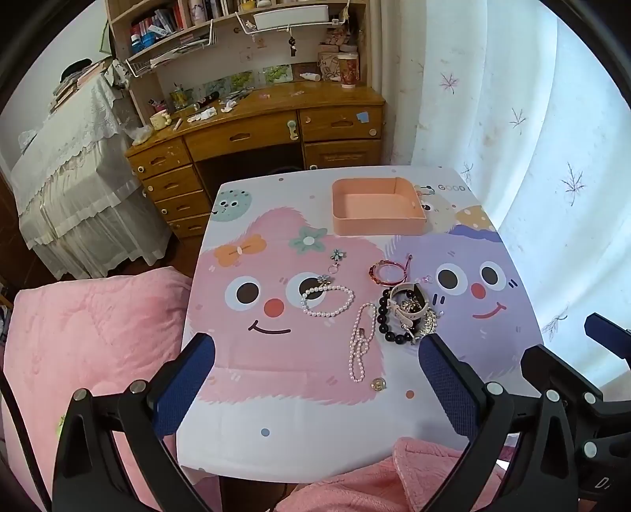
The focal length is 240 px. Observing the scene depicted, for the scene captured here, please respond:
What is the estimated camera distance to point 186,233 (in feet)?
4.22

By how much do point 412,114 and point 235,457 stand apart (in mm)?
993

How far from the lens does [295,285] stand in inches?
16.31

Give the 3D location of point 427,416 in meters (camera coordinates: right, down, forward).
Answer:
(0.163, 0.215, 0.272)

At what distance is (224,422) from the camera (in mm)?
291

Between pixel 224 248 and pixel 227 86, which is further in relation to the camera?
pixel 227 86

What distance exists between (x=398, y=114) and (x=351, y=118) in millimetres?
197

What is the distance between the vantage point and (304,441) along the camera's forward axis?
27.3 centimetres

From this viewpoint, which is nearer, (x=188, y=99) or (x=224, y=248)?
(x=224, y=248)

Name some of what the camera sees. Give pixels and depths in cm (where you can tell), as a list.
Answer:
- small round charm (379, 384): 30.7 cm
- long pearl necklace (361, 343)
- white curtain (552, 158)
- empty peach tray (377, 227): 43.9 cm
- red bangle (389, 273)
- cartoon-print table (275, 425): 28.8 cm

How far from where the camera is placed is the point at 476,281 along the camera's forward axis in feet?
1.25

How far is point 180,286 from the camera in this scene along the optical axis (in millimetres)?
633

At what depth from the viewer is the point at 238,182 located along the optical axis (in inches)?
23.86

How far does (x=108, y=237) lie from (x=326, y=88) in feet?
4.84

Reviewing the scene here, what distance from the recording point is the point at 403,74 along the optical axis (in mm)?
564

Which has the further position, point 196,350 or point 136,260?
point 136,260

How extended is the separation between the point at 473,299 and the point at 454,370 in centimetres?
36.7

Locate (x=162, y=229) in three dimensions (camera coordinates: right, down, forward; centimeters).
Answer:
(-92.4, -23.3, 126.1)
